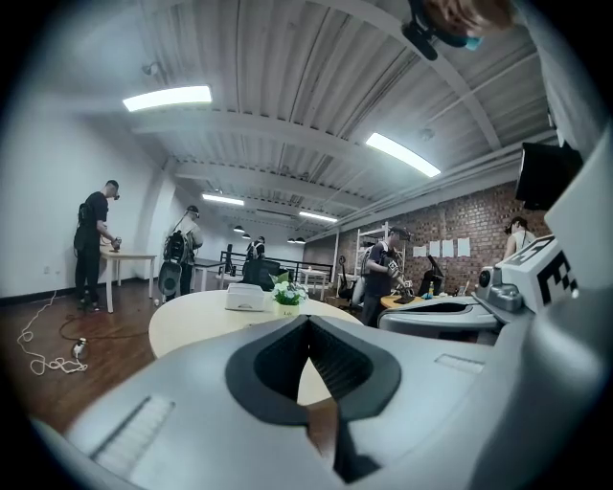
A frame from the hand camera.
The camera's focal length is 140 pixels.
[request] What is the direct line distance between point column 399, row 299 and point column 346, row 159? Use metres.
[reply] 2.01
[request] What is the depth value of point column 296, row 218? Use metres.
[reply] 4.91
[request] camera distance: point column 346, row 159 less than point column 238, row 219? True or false?
[reply] True
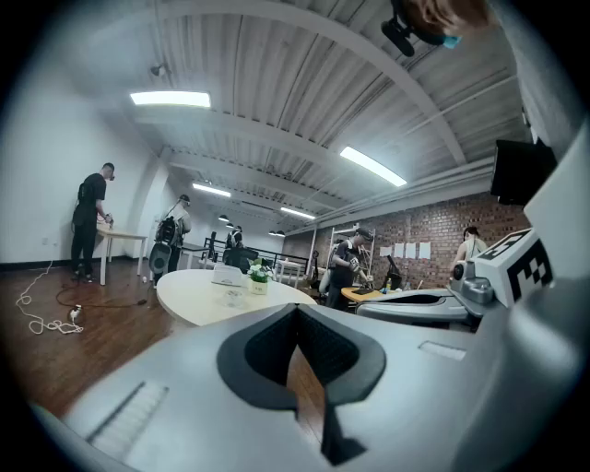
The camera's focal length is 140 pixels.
[request] What is the direct line distance between point column 193, row 239 and point column 237, row 300? Use metres.
[reply] 5.14
[request] What is the depth value of point column 277, row 156? Use metres.
[reply] 2.67
[request] camera distance: point column 237, row 300 less than point column 378, row 121? True or false?
[reply] True
